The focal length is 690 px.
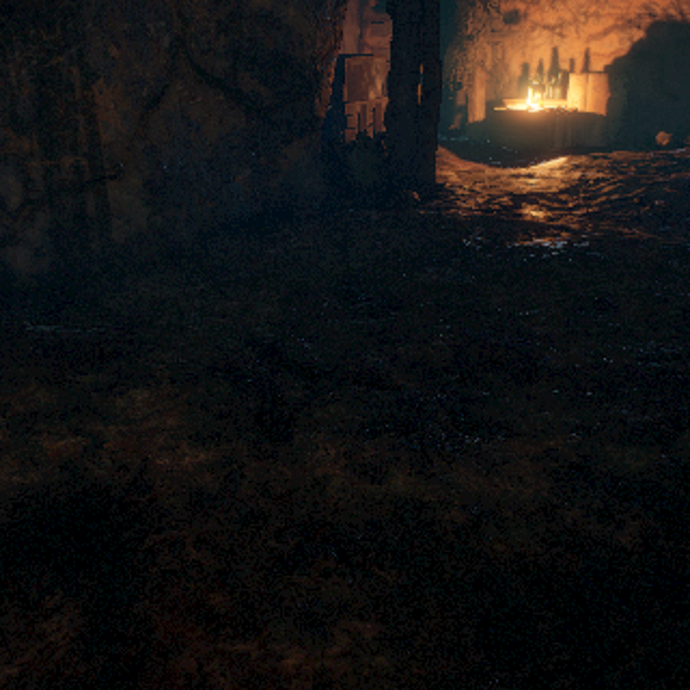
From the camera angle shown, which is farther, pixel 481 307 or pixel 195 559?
pixel 481 307

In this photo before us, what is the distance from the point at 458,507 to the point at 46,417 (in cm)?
195

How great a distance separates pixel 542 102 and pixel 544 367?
26.4 feet

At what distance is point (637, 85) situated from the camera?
442 inches

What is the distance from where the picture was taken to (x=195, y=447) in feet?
10.5

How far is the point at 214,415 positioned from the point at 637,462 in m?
1.88

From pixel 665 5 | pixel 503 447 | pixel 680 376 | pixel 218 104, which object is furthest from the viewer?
pixel 665 5

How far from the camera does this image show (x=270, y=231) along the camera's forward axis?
22.6 feet

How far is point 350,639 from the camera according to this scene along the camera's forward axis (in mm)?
2355

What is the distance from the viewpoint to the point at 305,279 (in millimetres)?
5601

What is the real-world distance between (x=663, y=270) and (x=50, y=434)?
14.4 ft

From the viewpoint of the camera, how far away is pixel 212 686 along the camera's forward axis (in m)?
2.16

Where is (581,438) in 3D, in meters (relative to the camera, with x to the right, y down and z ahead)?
(1.03, 0.40, 3.47)

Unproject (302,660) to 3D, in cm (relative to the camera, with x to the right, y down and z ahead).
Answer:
(-15, 95, 225)

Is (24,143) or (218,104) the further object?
(218,104)

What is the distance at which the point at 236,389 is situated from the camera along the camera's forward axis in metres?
3.74

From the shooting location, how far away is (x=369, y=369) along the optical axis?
4.12 m

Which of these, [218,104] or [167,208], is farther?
[218,104]

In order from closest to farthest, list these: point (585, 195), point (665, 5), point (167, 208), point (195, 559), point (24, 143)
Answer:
point (195, 559) < point (24, 143) < point (167, 208) < point (585, 195) < point (665, 5)

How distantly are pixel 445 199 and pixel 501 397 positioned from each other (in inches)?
186

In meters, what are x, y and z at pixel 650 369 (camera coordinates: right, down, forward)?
(1.62, 0.10, 4.22)

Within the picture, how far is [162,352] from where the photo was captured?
4.06 meters

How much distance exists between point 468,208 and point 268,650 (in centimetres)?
634
